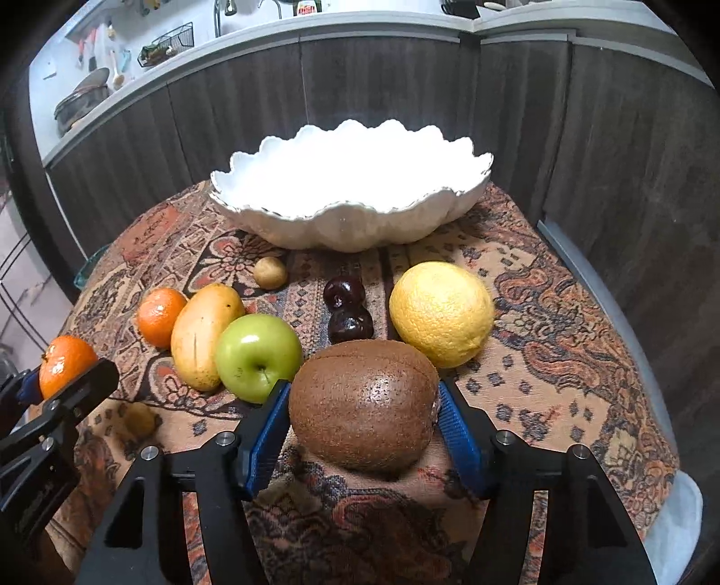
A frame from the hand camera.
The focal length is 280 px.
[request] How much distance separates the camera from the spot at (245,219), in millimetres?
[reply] 178
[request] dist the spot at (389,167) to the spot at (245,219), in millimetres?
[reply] 231
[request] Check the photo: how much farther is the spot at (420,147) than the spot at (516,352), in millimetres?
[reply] 155
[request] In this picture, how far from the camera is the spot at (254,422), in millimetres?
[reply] 83
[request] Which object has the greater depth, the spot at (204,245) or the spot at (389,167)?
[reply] spot at (389,167)
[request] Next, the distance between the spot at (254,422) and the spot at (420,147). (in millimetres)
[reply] 356
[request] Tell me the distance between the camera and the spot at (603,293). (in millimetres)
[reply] 264
